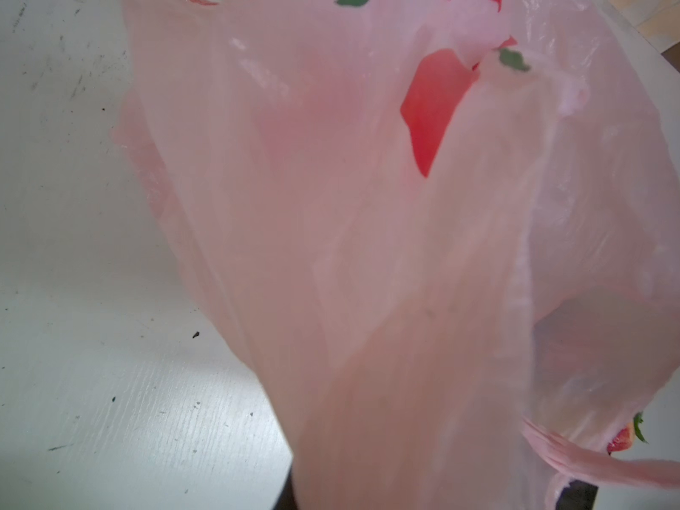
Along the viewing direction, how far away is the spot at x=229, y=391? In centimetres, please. Approximately 20 cm
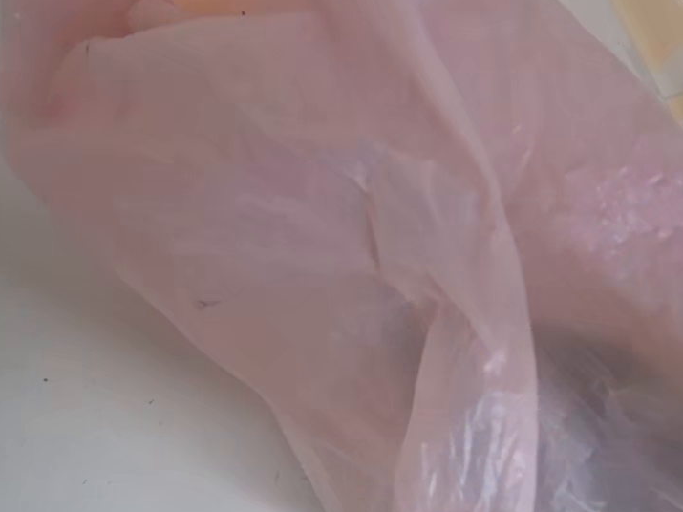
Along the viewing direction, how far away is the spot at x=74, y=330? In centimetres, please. Approximately 25 cm
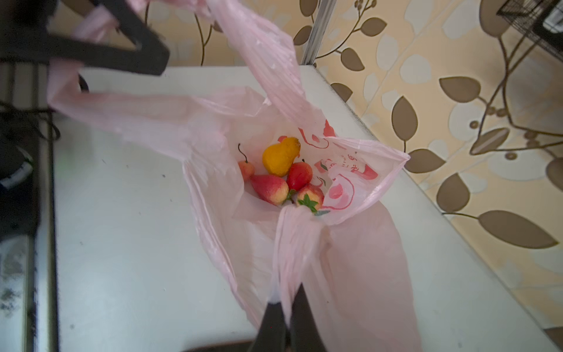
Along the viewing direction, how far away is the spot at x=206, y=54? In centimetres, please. Approximately 60 cm
